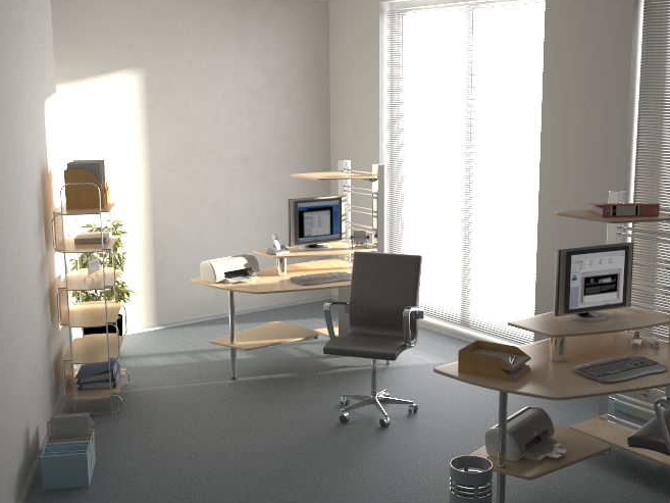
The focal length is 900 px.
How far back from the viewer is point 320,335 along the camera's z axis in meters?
8.04

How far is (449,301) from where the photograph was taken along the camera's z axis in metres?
8.03

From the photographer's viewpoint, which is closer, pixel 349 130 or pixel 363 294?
pixel 363 294

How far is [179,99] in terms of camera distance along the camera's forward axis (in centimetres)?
814

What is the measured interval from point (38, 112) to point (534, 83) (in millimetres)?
3708

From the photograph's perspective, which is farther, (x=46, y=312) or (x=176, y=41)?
(x=176, y=41)

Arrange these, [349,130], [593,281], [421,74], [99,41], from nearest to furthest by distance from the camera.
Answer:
[593,281] → [99,41] → [421,74] → [349,130]

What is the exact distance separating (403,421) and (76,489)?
2093 millimetres

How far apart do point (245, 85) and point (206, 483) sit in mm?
4442

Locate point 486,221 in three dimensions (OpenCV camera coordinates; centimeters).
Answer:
(130, -25, 770)

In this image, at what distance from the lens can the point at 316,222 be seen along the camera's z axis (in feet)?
23.7

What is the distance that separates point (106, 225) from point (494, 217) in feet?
10.9

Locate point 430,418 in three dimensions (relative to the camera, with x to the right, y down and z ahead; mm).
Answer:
(640, 1115, 6005)

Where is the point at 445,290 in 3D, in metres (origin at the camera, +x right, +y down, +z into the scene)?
(1.01, 0.35, 8.24)

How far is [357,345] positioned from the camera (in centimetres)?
581

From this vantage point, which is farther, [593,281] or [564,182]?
[564,182]

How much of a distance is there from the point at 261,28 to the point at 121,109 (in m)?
1.58

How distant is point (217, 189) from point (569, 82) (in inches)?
136

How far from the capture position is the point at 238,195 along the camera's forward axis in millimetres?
8623

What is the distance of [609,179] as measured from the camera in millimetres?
6382

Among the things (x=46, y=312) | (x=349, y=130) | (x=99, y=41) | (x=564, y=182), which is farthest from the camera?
(x=349, y=130)

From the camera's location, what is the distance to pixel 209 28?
821cm

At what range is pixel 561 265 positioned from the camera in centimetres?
489
